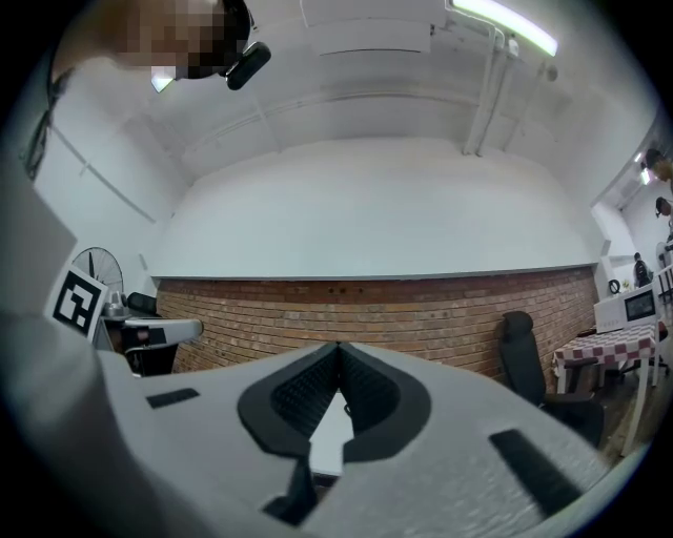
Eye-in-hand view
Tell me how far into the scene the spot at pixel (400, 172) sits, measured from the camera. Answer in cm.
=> 119.9
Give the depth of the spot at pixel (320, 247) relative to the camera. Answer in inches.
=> 40.3
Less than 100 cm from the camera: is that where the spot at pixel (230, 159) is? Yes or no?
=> no
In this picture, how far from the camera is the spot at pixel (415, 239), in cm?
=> 93.3
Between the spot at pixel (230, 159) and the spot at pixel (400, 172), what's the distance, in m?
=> 2.302
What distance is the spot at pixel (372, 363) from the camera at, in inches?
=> 3.0
